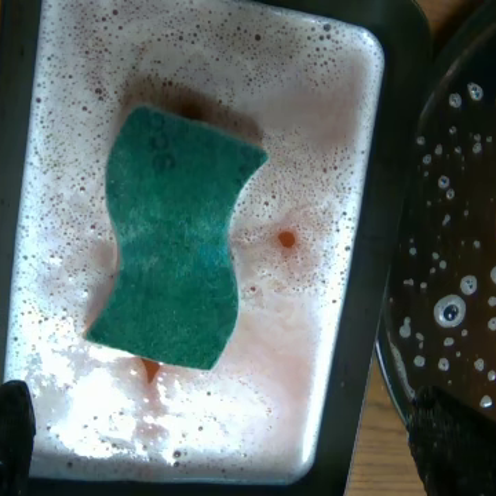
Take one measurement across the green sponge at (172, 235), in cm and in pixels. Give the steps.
Real span ~ 11.5 cm
Endpoints: (149, 358), (194, 121)
Span in pixels = sqrt((194 - 149)**2 + (358 - 121)**2) = 241 px
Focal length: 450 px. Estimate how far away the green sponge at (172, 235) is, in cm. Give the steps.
Distance = focal length * real span / span in pixels = 450 * 11.5 / 241 = 21.5 cm
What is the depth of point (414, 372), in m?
0.27
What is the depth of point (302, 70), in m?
0.23
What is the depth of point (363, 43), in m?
0.23
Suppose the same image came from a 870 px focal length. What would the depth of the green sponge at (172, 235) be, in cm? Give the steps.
Distance = focal length * real span / span in pixels = 870 * 11.5 / 241 = 41.5 cm
